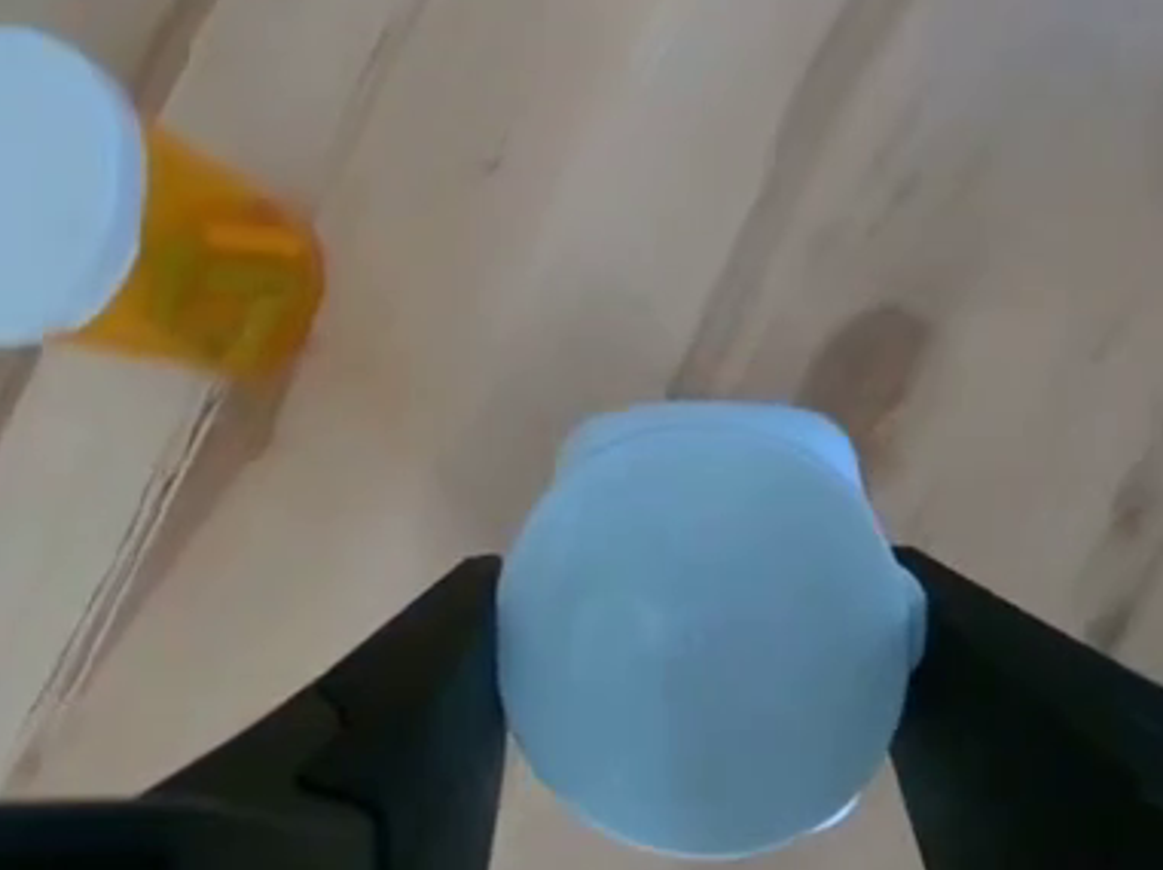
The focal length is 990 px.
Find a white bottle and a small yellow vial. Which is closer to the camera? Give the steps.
White bottle: pixel (712, 605), depth ≈ 8.7 cm
Small yellow vial: pixel (47, 224), depth ≈ 13.5 cm
Compare the depths: 8.7 < 13.5
Answer: white bottle
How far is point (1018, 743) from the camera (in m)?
0.071
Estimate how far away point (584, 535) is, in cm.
8.9
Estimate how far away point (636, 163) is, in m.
0.186
